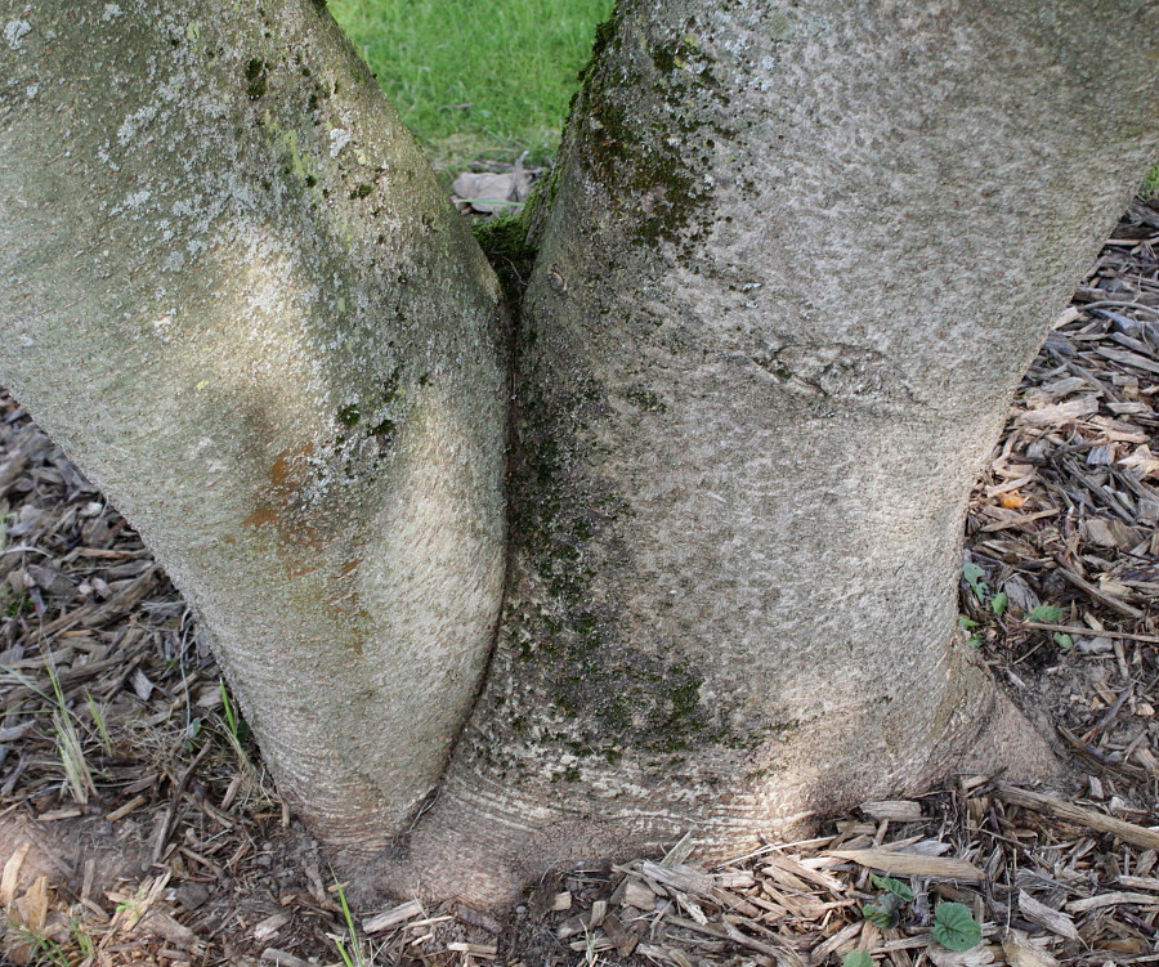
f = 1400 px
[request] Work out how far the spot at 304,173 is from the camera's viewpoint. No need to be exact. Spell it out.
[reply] Twenty-three inches.
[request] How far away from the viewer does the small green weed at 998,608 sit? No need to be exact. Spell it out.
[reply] Thirty-five inches.
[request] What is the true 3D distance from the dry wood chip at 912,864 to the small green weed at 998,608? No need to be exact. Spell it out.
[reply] Eight inches.
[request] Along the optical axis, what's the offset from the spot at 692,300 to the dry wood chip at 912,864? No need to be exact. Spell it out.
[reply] Six inches.
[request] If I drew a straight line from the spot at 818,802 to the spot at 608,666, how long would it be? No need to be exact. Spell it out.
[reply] Six inches.
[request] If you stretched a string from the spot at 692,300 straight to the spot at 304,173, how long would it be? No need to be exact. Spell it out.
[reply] Seven inches.
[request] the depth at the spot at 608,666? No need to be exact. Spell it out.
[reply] Twenty-eight inches.
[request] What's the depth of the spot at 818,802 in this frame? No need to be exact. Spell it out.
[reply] Thirty-one inches.
